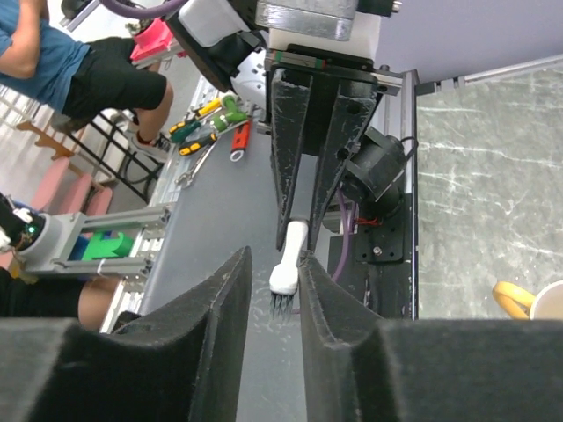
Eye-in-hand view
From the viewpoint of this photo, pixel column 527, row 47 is 63.5 centimetres away.
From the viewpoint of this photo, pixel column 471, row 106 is 62.5 centimetres away.
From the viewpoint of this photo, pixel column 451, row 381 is 3.0 centimetres away.
